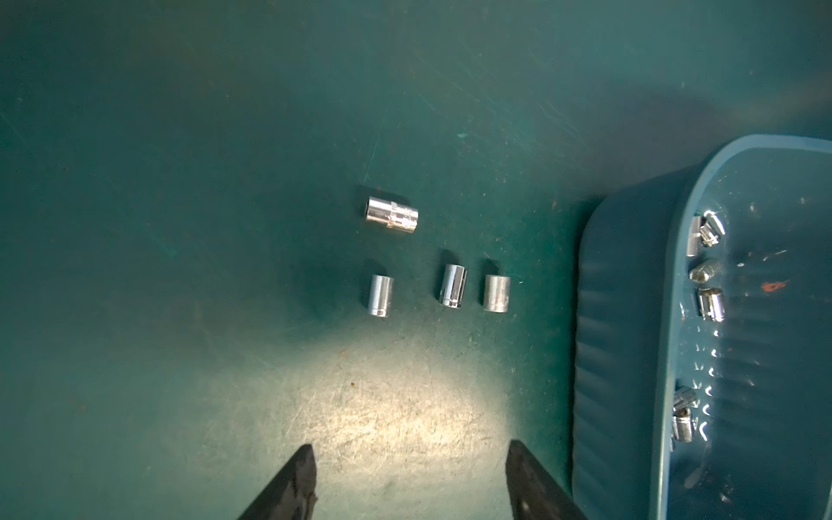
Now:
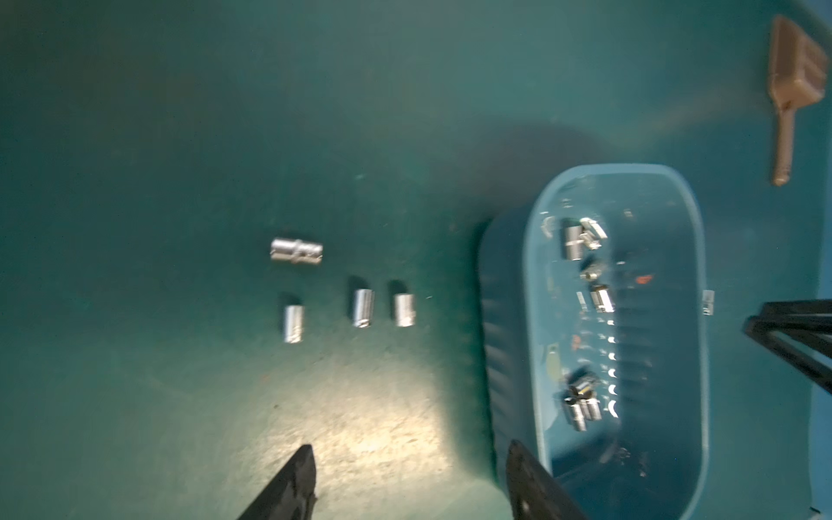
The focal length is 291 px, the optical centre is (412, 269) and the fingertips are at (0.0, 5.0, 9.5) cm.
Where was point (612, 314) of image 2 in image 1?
[718, 324]
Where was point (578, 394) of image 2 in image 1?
[673, 410]
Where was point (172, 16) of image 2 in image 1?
out of view
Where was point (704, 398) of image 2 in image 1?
out of view
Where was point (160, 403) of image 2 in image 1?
[238, 366]
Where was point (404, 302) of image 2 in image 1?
[498, 285]
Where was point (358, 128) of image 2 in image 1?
[467, 76]
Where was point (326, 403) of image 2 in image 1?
[402, 387]
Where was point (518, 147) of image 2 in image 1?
[639, 113]
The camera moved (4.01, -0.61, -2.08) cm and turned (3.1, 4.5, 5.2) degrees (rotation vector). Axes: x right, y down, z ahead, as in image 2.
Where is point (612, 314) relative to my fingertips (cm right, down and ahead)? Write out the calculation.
In image 1: (718, 324)
Lens distortion: small
With the camera's turn undone = (718, 324) rotated by (-3.1, -4.5, -5.2) degrees = (680, 310)
Parallax in x = 680 - 612 = 68 px
Pixels from centre = 680 - 412 = 268 px
Depth = (focal length · move right - pixels from centre · move ahead) / parallax = (291 · 4.01 - 268 · (-2.08)) / 68 = (1166.91 - (-557.44)) / 68 = 1724.35 / 68 = 25.4 cm
Right of the camera ≈ 17.4 cm
Down from the camera ≈ 3.7 cm
From the fingertips = (right, down, depth) - fingertips = (17.4, 3.7, 25.4) - (0.0, 5.0, 9.5) = (17.4, -1.3, 15.9) cm
Is that point where the fingertips would close? no
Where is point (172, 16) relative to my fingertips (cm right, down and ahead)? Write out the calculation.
In image 1: out of view, so can't triangulate
Depth by eye ≈ 14.1 cm
Right of the camera ≈ -11.7 cm
Down from the camera ≈ -11.5 cm
From the fingertips = (right, down, depth) - fingertips = (-11.7, -11.5, 14.1) - (0.0, 5.0, 9.5) = (-11.7, -16.5, 4.6) cm
Is that point where the fingertips would close? no
